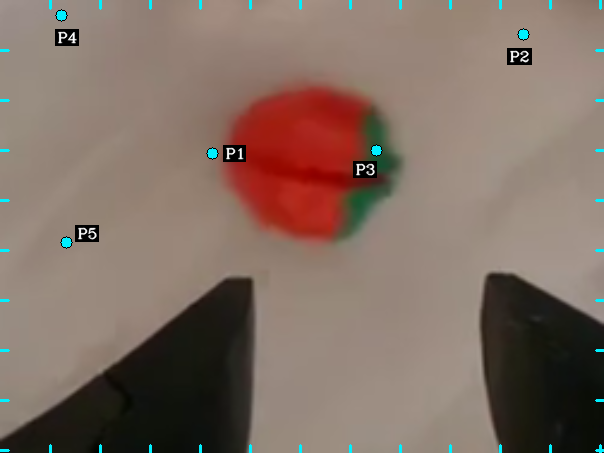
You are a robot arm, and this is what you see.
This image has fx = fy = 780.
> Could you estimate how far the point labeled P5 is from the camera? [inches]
9
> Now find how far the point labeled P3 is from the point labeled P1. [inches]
2
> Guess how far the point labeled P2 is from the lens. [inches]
10
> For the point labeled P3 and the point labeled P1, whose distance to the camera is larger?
point labeled P1
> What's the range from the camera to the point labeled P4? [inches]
8
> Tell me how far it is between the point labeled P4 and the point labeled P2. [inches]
5
